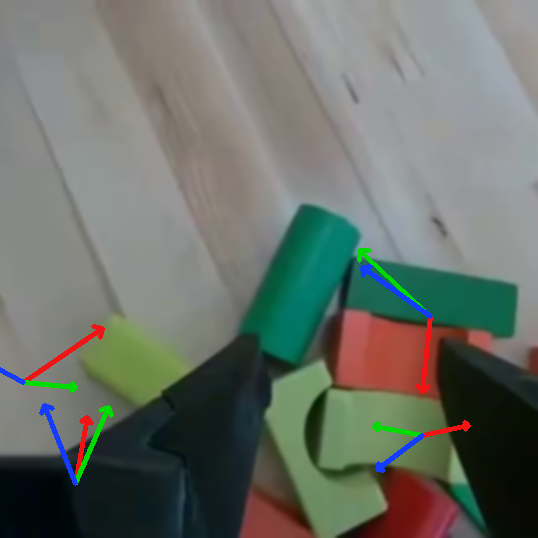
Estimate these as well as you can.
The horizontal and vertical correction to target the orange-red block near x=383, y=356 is 1.8 cm right and 4.7 cm down.
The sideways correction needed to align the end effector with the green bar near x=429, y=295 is 3.9 cm right.
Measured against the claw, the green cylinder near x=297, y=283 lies left.
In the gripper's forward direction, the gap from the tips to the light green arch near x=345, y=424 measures 5.4 cm.
